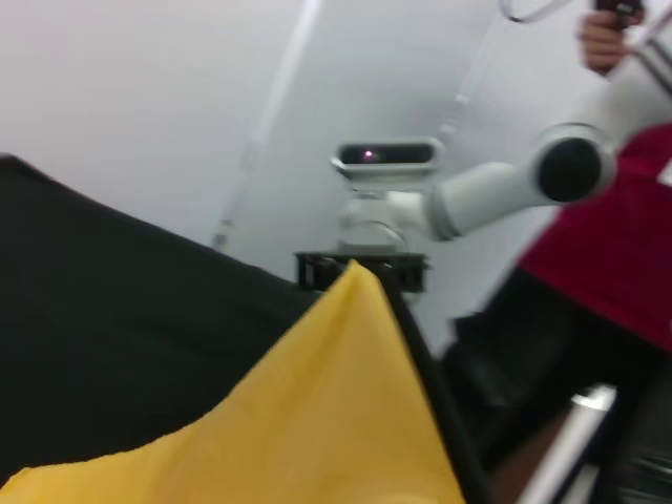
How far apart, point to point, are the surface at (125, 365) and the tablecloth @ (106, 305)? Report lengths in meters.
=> 0.083 m
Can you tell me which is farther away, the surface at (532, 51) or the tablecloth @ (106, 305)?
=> the surface at (532, 51)
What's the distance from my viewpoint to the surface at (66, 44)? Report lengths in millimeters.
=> 796 mm
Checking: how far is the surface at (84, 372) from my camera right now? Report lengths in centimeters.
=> 63.4 cm
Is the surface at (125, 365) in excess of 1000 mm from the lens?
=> no
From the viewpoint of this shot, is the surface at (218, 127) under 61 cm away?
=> no
